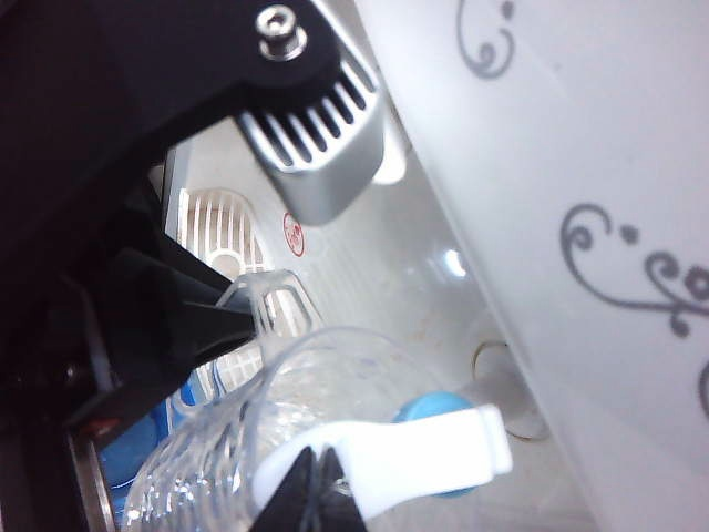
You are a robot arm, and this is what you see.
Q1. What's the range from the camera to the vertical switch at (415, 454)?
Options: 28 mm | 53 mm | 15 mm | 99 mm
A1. 99 mm

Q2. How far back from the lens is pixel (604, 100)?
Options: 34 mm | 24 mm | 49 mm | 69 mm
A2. 69 mm

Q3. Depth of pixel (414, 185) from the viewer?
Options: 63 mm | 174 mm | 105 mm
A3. 174 mm

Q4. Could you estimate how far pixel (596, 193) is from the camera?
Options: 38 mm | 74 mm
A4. 74 mm

